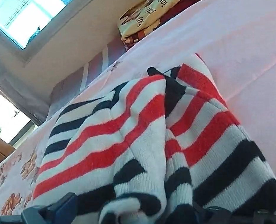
When you look at this photo, can you tell me which of the two, the spot at pixel 174,64 or the spot at pixel 105,36, is positioned farther away from the camera that took it? -> The spot at pixel 105,36
Camera-to-spot at pixel 202,138 range (m)? -> Approximately 0.150 meters
Tell me the distance from the viewpoint to the spot at pixel 268,95. I need it in m. -> Approximately 0.180 meters
